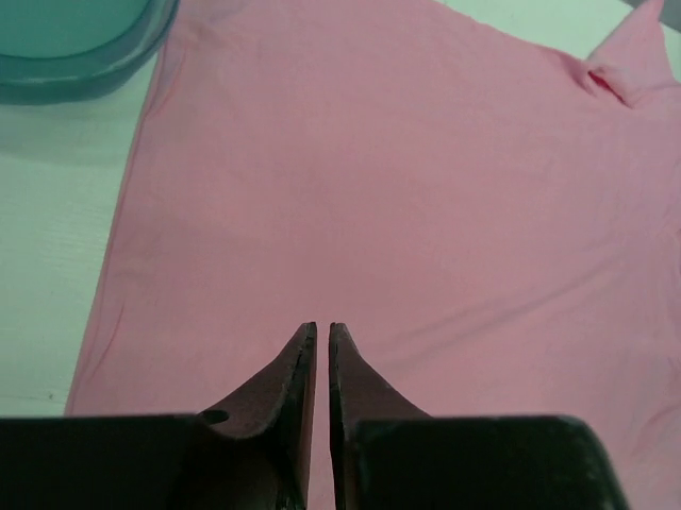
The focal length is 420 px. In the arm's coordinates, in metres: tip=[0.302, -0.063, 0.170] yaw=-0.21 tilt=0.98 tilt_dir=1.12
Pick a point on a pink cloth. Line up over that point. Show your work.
Pink cloth: pixel (405, 172)
Spot straight below the gripper: (256, 312)
Error right in the image: about 0.128 m
Error up in the image: about 0.122 m
Image right, in the arm's axes = (cos(yaw), sin(yaw)) = (cos(-0.21), sin(-0.21)) = (0.978, -0.208)
Image up, in the arm's axes = (-sin(yaw), cos(yaw)) = (0.208, 0.978)
Move = error right * image right + error up * image up = 0.128 * (0.978, -0.208) + 0.122 * (0.208, 0.978) = (0.151, 0.093) m
New position = tip + move = (0.302, -0.063) + (0.151, 0.093) = (0.453, 0.030) m
Distance to move = sqrt(0.151^2 + 0.093^2) = 0.177 m
Lined up already (within 0.02 m)? 0.177 >= 0.02, so no
